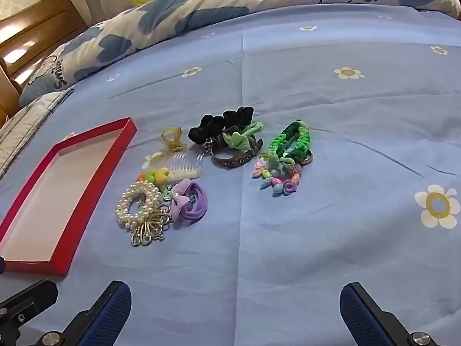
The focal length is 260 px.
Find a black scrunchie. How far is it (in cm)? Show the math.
Pixel: (212, 125)
Opposite edges: (188, 136), (253, 110)
Apparent size = sqrt((253 - 188)^2 + (136 - 110)^2) = 70 px
True size ≈ 8.8 cm
Distance from the camera = focal length * true size / apparent size = 260 * 8.8 / 70 = 32.7 cm
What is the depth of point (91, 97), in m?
0.643
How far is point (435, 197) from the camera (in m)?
0.185
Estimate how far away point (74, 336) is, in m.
0.067
